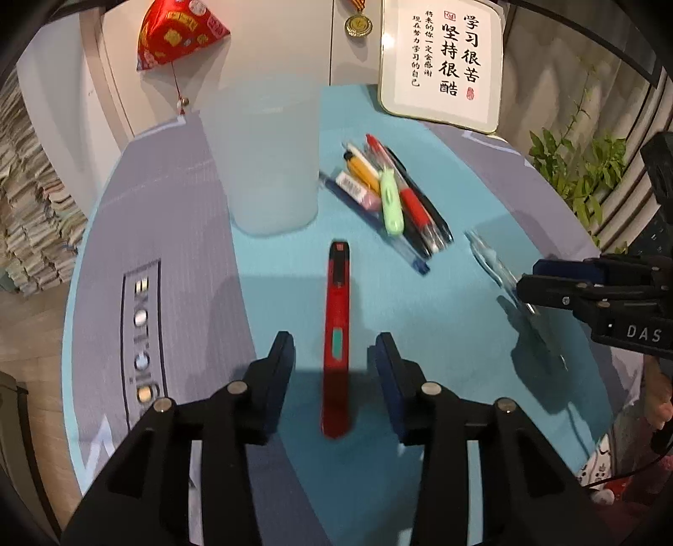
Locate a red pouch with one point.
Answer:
[176, 34]

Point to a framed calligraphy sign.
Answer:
[441, 59]

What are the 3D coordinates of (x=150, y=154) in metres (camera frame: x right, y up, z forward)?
(-0.248, 0.159, 0.247)

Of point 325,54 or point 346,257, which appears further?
point 325,54

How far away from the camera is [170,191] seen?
0.207m

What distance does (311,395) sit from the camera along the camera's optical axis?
0.419ft

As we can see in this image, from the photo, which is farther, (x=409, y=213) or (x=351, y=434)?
(x=409, y=213)

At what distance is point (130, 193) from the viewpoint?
0.677 feet

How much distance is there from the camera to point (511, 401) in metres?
0.061

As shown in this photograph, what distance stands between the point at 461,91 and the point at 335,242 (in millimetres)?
317

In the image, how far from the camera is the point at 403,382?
7.8 cm

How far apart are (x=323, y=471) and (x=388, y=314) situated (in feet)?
0.329

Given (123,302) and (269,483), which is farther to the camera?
(123,302)

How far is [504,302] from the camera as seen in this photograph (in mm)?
163

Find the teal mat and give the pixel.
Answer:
(462,336)

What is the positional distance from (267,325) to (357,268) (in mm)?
69

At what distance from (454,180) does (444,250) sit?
3.89 inches

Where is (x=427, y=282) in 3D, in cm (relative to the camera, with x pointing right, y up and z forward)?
(6.1, -0.6, 16.9)

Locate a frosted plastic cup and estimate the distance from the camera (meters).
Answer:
(268, 159), 0.128 meters

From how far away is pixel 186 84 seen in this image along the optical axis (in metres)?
0.393

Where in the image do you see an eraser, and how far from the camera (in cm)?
(391, 197), 18.0 cm

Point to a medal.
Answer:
[359, 25]

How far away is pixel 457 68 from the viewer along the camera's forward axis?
25.1cm
